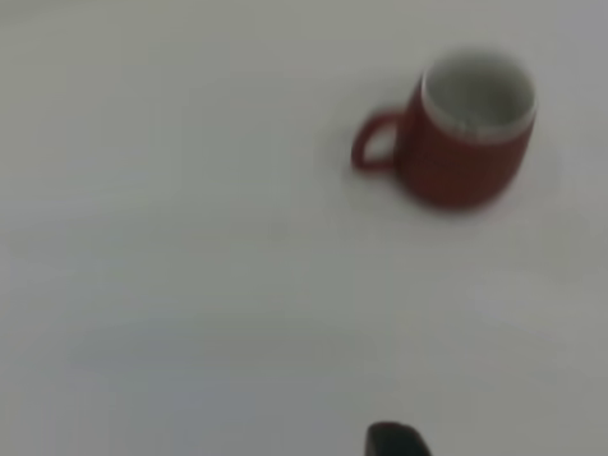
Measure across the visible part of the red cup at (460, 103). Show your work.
Actual span: about 11.1 cm
Edge pixels: (416, 196), (485, 51)
Span in the image = sqrt((485 - 416)^2 + (196 - 51)^2) = 161 px
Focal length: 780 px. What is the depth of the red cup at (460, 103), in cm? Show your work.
Distance = focal length * actual span / span in the image = 780 * 11.1 / 161 = 53.8 cm
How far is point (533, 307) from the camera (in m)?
0.56
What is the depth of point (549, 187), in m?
0.60
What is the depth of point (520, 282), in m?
0.57
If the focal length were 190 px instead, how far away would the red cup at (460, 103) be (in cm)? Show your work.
Distance = focal length * actual span / span in the image = 190 * 11.1 / 161 = 13.1 cm
